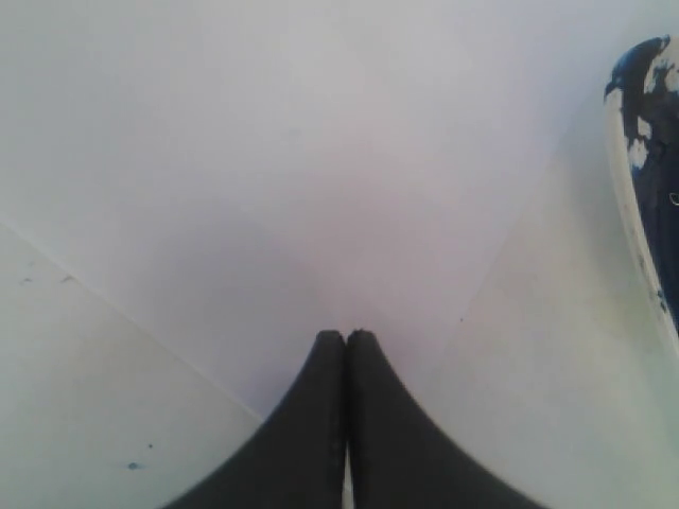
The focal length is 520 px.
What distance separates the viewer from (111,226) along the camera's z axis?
123mm

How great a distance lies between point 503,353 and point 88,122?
123mm

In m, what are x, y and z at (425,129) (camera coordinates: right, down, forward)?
(0.027, -0.031, 0.160)

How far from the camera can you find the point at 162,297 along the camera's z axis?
121mm

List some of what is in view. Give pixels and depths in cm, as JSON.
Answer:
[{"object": "paper", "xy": [318, 159], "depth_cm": 14.5}]

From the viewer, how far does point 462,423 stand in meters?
0.13

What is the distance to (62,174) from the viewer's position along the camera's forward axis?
0.12 m

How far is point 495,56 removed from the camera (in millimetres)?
178

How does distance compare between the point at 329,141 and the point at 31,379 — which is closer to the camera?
the point at 31,379

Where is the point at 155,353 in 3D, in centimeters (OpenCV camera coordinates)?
(-4.1, 2.7, 11.7)

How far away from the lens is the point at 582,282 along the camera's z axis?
6.31 inches

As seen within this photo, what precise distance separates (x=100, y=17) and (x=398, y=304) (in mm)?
109

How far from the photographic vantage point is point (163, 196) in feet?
0.42

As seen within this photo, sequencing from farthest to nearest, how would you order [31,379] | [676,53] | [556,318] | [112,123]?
[676,53] → [556,318] → [112,123] → [31,379]

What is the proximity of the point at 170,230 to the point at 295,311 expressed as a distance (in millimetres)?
36

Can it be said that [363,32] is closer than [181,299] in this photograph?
No

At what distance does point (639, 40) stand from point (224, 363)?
196 millimetres

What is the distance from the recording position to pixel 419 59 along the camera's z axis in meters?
0.17
